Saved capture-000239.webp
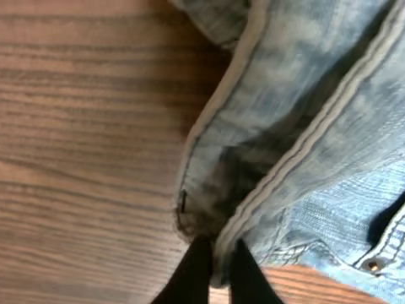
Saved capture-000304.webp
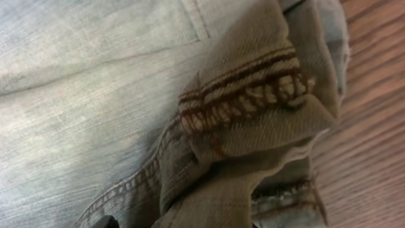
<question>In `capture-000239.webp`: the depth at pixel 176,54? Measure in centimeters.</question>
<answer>13.0</answer>
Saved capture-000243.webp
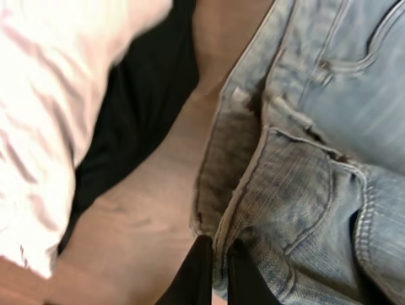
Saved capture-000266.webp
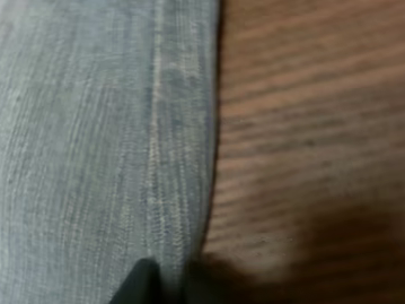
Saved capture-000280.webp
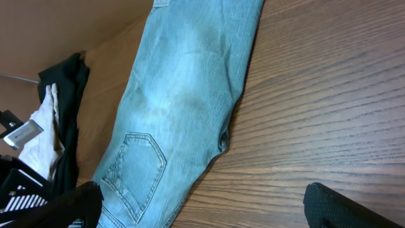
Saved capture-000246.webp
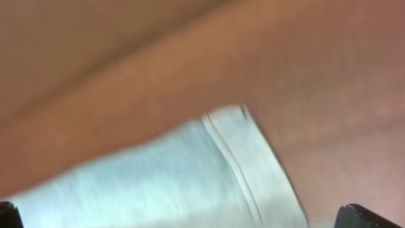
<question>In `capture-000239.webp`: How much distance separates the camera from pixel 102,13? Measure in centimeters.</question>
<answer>12.6</answer>
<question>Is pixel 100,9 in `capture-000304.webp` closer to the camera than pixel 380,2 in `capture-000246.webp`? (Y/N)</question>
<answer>Y</answer>
